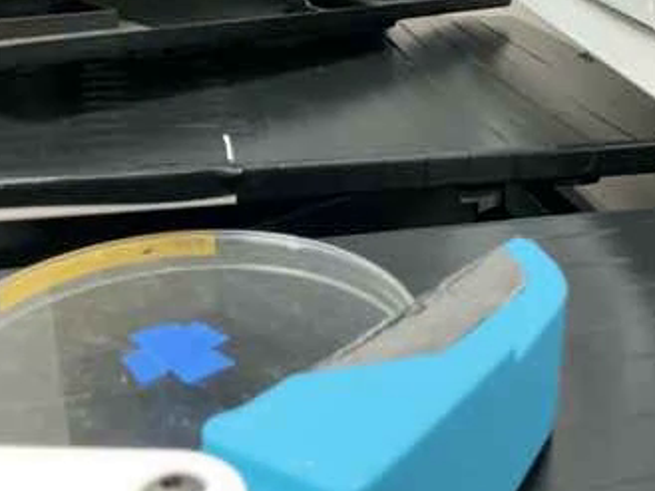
1. What's the z-distance of the surface at [275, 46] from the camera? Measure in inches.
17.9
2. Which of these two is further from the camera: the surface at [379, 237], the surface at [38, 227]?
surface at [38, 227]
3. If you stretched a string from the surface at [444, 52] straight to the surface at [38, 227], how long would it be? Measure in inches.
9.2
4. Pick the nearer of the surface at [524, 486] and the surface at [387, 142].
surface at [524, 486]
5. Where along the depth axis is the surface at [444, 52], counting from the camera? Measure in inches.
17.7
6. depth of the surface at [442, 215]
Measure in inches.
12.7
7. Estimate, in the real 3D scene, the distance from the surface at [442, 215] to the surface at [524, 486]. Measure in inches.
7.1
8. Find the distance between the surface at [387, 142] and the surface at [379, 237]. Measure in inches.
3.8
